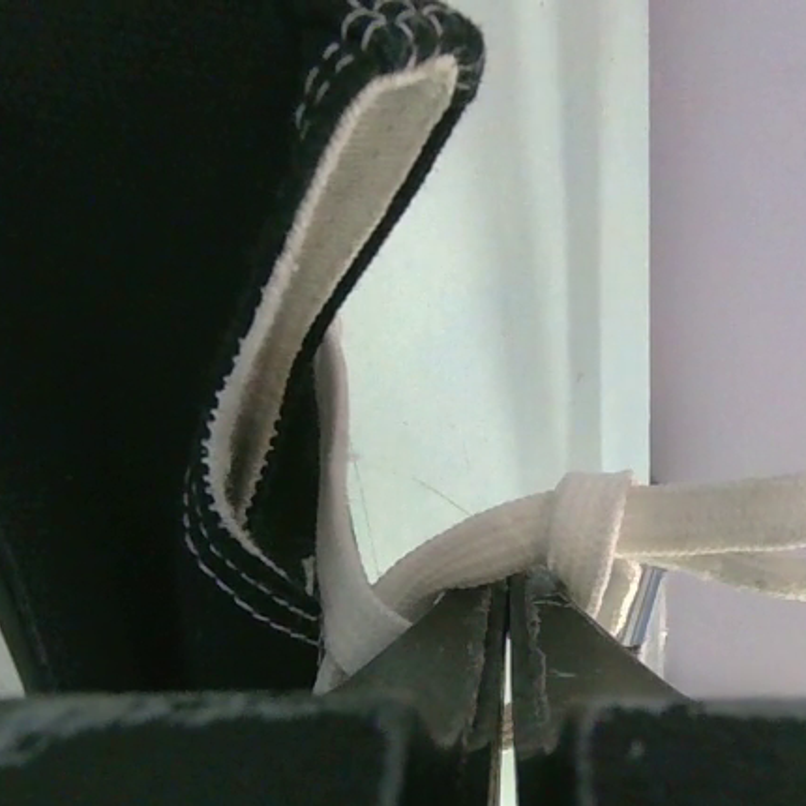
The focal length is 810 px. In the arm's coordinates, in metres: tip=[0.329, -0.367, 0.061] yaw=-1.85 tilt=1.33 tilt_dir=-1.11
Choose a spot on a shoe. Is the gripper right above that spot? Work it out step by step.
Shoe: at (66, 192)
Spot straight below the gripper: (260, 524)
Offset right in the image ≈ -0.078 m
Offset up in the image ≈ 0.054 m
Image right, in the arm's axes = (cos(yaw), sin(yaw)) = (cos(-1.85), sin(-1.85)) = (-0.276, -0.961)
Image up, in the arm's axes = (-sin(yaw), cos(yaw)) = (0.961, -0.276)
Move = offset right × image right + offset up × image up = -0.078 × (-0.276, -0.961) + 0.054 × (0.961, -0.276) = (0.073, 0.060) m
New position = tip + move = (0.329, -0.367) + (0.073, 0.060) = (0.402, -0.307) m
Length of the move = √(0.073² + 0.060²) = 0.094 m
Lined up (within 0.02 m)? 0.094 ≥ 0.02, so no
